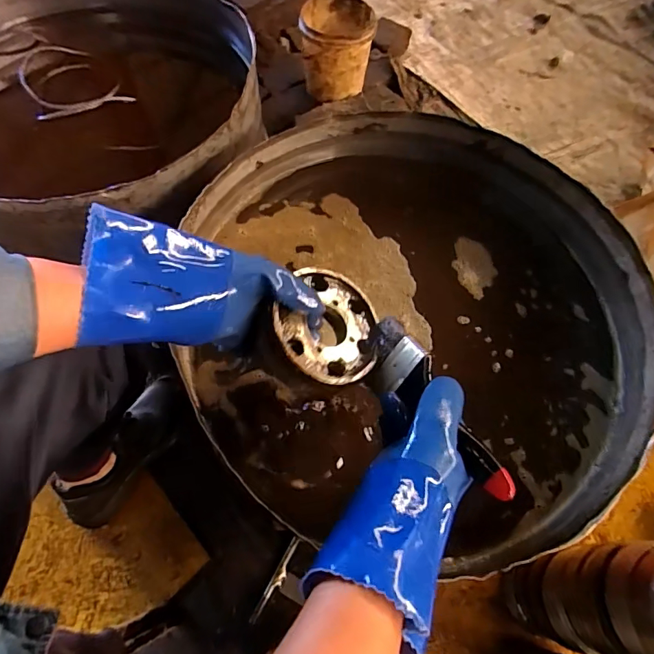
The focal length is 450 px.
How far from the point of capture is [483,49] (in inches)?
43.07

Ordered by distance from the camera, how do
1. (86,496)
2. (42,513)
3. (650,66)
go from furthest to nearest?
(650,66) > (42,513) > (86,496)

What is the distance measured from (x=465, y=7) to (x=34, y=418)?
1.333 meters

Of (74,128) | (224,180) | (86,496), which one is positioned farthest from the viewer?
(74,128)

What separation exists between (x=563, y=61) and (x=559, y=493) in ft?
3.485

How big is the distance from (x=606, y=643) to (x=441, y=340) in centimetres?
36.5

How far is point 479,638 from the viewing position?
63.0 centimetres

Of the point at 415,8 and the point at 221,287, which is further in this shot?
the point at 415,8

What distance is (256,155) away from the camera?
1.884 ft

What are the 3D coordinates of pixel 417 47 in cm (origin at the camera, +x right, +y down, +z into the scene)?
(21.8, -67.6, 107.9)

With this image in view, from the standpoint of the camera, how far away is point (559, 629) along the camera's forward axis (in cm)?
54.4

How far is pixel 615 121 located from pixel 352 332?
97.7cm

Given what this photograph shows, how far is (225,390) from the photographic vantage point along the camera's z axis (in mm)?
518

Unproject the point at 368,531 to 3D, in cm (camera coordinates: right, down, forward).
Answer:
(2.8, 13.7, 30.1)

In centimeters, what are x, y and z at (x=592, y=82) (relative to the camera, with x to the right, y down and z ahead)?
(62.9, -58.0, 105.8)

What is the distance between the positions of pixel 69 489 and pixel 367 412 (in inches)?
16.90

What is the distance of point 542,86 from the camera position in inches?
41.32

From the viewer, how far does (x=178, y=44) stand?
0.821 meters

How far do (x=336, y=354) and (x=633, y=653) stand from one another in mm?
411

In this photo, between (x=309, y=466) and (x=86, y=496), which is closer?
(x=309, y=466)

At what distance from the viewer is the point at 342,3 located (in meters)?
0.886

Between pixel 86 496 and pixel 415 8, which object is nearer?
pixel 86 496

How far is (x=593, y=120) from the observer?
1.018m
